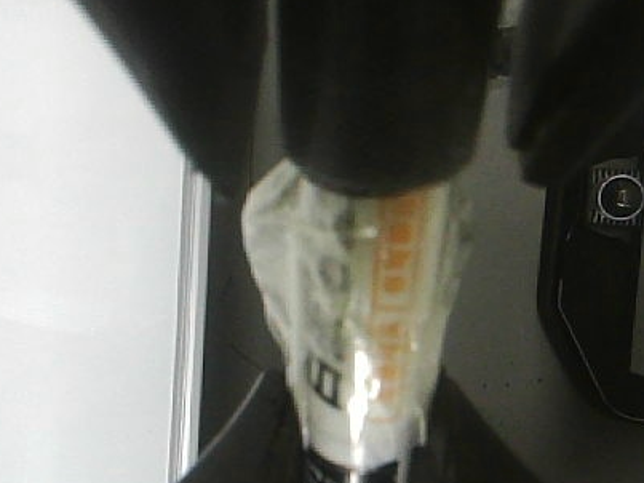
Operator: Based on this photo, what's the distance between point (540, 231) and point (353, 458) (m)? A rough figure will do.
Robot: My estimate is 1.00 metres.
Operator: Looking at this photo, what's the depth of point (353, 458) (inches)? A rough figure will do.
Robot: It's about 4 inches away.
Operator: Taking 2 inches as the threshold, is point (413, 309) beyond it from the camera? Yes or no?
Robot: Yes
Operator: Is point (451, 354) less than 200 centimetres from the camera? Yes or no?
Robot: Yes
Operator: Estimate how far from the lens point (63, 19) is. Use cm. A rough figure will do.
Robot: Looks like 36 centimetres.
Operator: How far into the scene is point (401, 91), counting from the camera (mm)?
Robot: Around 77 millimetres.
